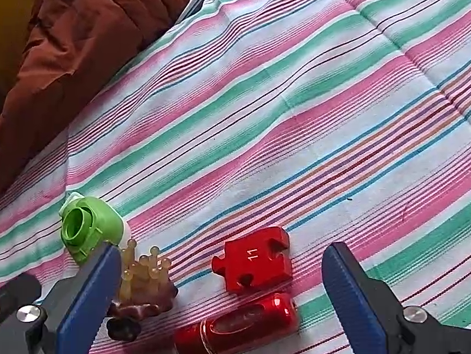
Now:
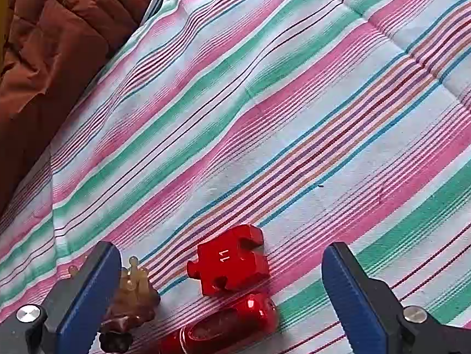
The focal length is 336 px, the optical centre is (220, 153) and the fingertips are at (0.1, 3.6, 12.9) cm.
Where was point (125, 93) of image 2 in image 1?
[157, 87]
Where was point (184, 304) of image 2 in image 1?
[203, 298]
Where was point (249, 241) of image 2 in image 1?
[278, 242]
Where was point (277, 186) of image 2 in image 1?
[307, 194]
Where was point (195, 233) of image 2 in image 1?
[221, 231]
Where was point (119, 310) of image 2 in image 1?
[138, 298]
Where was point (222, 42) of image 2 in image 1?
[263, 52]
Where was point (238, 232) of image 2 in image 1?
[268, 233]
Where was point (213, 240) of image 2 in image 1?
[241, 239]
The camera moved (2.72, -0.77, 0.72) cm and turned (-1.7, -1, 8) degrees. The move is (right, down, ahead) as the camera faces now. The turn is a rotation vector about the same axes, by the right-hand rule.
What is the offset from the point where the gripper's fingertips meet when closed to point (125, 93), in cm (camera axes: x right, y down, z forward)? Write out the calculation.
In image 1: (157, 87)
Lens distortion: too large to triangulate
Depth by eye ≈ 31.0 cm
Right of the camera ≈ -9.1 cm
Down from the camera ≈ -5.7 cm
From the fingertips = (right, down, depth) − fingertips = (-9.1, -5.7, 31.0) − (0.1, 3.6, 12.9) = (-9.2, -9.3, 18.1) cm
Between the fingers? no
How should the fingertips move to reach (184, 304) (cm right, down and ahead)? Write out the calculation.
In image 1: (203, 298)
Lens distortion: noticeable, but triangulation still works here
Corrected for the turn = (203, 298) rotated by (1.7, 1, -8) degrees = (228, 287)
Shift in x = 228 − 184 = 44 px
Pixels from centre = 228 − 220 = 8 px
Depth = (focal length × move right − pixels from centre × move ahead) ÷ shift = (336 × 2.72 − 8 × 0.72) ÷ 44 = (913.92 − 5.76) ÷ 44 = 908.16 ÷ 44 = 20.6 cm
Right of the camera ≈ -2.4 cm
Down from the camera ≈ 10.0 cm
From the fingertips = (right, down, depth) − fingertips = (-2.4, 10.0, 20.6) − (0.1, 3.6, 12.9) = (-2.5, 6.4, 7.7) cm
Between the fingers? no
